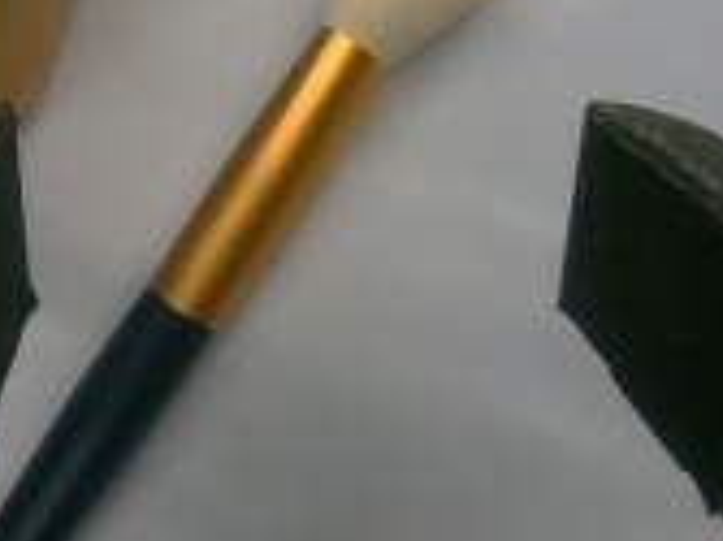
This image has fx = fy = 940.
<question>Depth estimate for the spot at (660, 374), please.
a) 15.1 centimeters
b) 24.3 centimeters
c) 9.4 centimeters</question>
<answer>c</answer>
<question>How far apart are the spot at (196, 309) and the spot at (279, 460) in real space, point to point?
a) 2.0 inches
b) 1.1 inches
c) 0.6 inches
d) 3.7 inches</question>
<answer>b</answer>
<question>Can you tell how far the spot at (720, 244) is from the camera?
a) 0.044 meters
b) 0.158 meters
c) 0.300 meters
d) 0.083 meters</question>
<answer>d</answer>
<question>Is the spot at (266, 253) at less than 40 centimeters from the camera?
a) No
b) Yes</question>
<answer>b</answer>
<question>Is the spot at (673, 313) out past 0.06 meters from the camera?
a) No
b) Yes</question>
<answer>b</answer>
